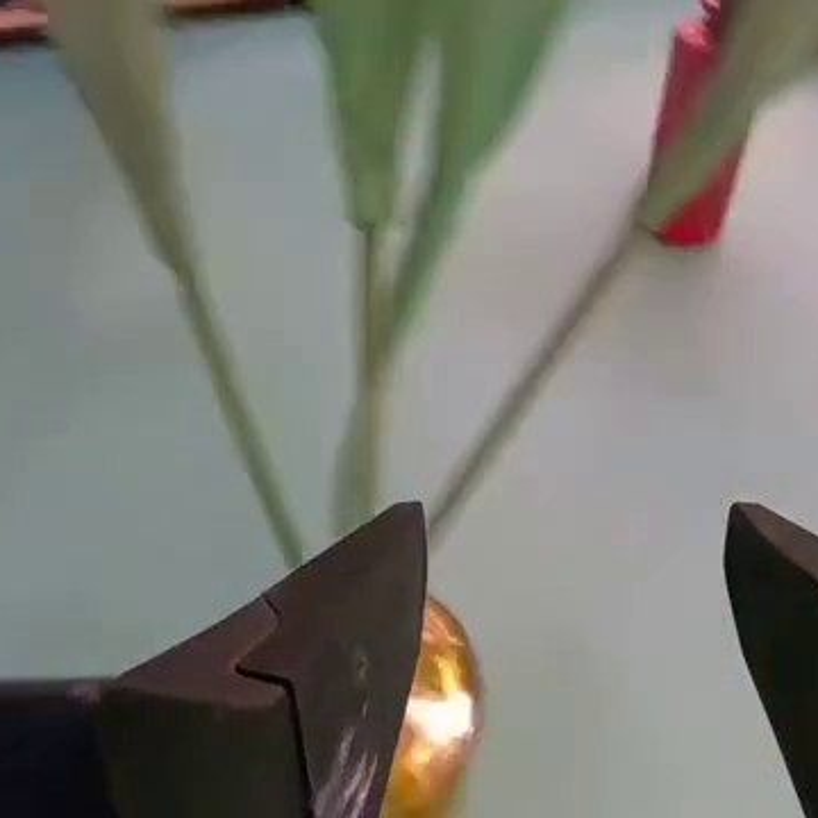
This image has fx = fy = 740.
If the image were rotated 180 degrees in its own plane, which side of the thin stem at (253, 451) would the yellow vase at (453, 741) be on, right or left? left
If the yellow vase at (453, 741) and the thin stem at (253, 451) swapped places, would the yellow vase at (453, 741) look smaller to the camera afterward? yes
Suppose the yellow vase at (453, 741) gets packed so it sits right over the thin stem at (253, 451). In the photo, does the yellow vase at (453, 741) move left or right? left
